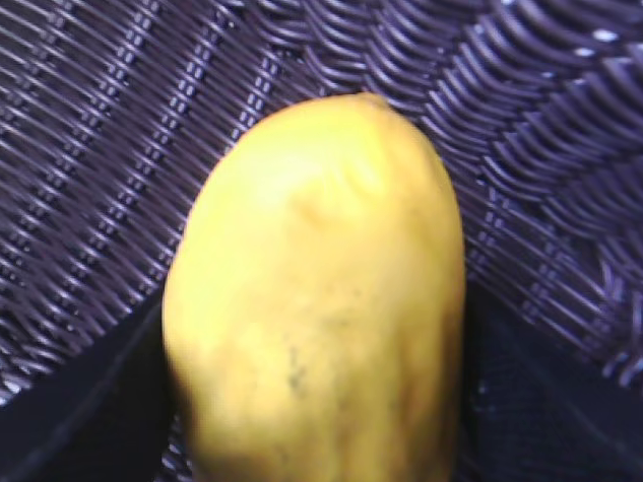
Quick one: point <592, 435> nearer the lens than point <190, 334>? Write 1 for yes and 0 for no.
1
Find the distance between point <386, 348> and the camera.
8.4 centimeters.
depth of point <282, 405>
8.2 centimeters.
Report the depth value at point <91, 371>.
8.4 centimeters.
